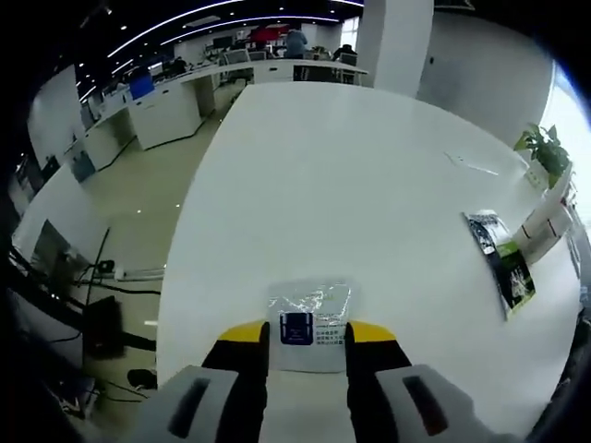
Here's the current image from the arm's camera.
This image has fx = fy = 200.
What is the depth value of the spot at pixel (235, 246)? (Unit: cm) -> 16.1 centimeters
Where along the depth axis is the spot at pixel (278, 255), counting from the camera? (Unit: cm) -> 15.8 centimeters
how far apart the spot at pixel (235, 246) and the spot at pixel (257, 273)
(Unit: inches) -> 1.3 inches
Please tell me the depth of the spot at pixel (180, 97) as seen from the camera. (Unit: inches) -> 53.1 inches
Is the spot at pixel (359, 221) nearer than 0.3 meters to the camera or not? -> yes
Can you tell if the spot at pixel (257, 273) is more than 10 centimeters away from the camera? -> yes
